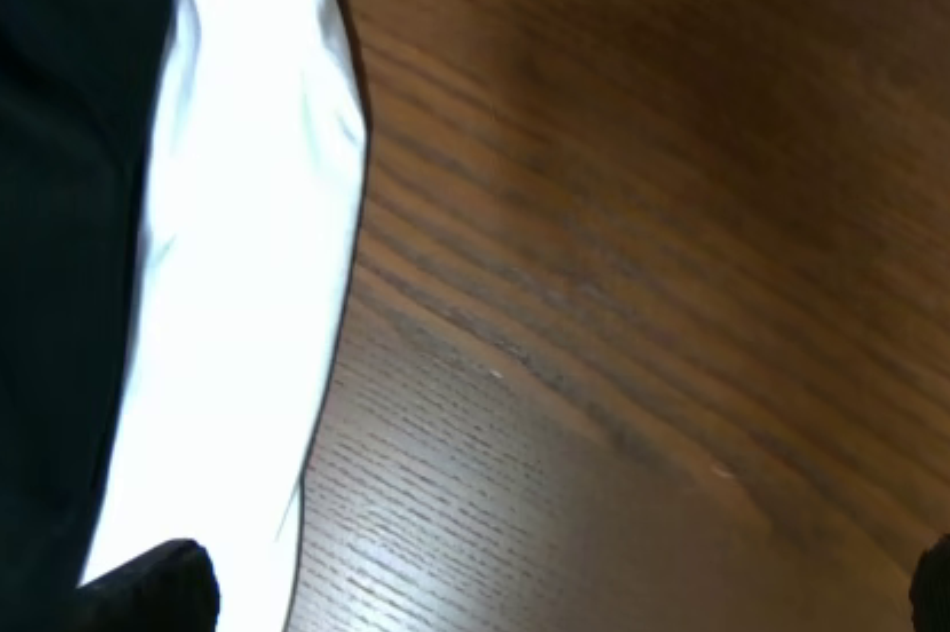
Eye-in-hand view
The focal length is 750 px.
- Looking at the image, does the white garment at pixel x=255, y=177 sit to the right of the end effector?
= nope
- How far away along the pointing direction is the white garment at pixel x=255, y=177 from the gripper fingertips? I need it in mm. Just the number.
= 144
